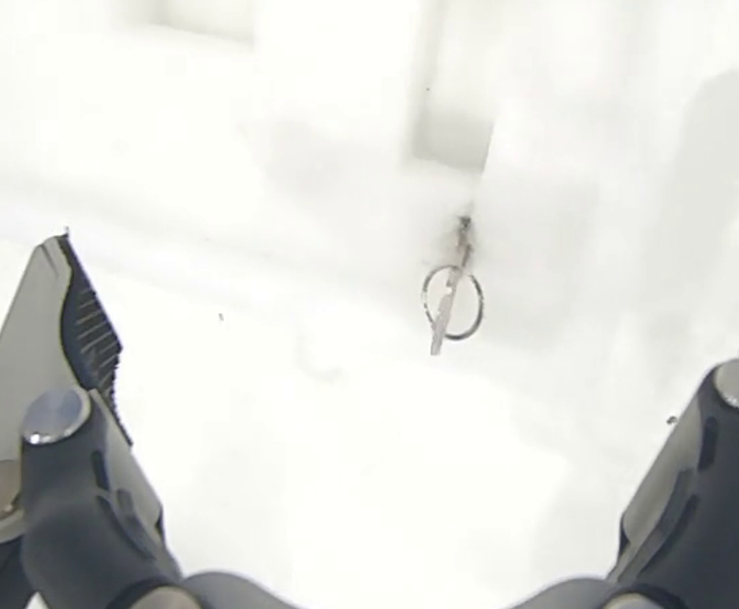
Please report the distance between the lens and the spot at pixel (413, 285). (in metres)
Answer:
0.190
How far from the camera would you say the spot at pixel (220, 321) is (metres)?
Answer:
0.268
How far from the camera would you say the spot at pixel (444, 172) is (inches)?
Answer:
6.9
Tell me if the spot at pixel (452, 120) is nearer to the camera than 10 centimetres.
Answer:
No
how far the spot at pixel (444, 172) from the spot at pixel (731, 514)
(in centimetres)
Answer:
12.3
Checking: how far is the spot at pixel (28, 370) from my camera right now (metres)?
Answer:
0.099
